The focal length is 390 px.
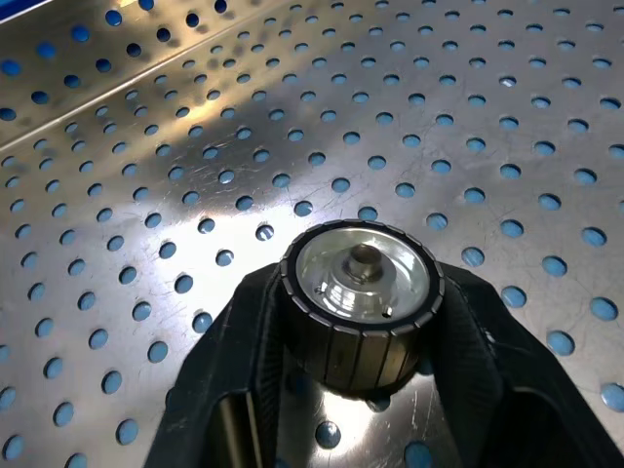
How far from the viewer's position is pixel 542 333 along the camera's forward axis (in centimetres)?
10.0

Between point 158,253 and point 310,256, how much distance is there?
0.203 ft

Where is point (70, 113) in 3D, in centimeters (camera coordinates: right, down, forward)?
(-10.6, -5.5, 17.1)

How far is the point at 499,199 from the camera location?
0.400 ft

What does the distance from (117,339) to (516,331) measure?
0.337ft

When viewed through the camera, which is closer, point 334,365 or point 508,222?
point 334,365

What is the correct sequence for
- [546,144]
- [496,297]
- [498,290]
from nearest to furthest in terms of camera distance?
[496,297], [498,290], [546,144]

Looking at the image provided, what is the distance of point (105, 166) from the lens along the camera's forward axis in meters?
0.152

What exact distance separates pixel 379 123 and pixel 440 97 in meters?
0.026

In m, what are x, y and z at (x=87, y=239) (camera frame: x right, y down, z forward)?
(-0.076, 0.001, 0.133)

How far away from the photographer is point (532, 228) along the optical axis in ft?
0.378

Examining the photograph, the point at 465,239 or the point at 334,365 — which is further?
the point at 465,239

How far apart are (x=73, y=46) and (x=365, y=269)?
0.544ft

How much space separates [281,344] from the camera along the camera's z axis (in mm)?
85

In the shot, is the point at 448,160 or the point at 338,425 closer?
the point at 338,425

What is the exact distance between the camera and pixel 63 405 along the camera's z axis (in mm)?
104

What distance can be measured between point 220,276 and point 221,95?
0.293ft

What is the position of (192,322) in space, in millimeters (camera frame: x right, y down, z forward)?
(-33, 25, 112)

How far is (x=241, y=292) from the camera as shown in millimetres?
80

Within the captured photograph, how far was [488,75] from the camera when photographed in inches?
5.94

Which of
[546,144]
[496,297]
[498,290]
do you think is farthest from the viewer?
[546,144]

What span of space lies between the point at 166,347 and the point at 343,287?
6.0 centimetres

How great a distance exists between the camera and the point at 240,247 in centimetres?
12.5
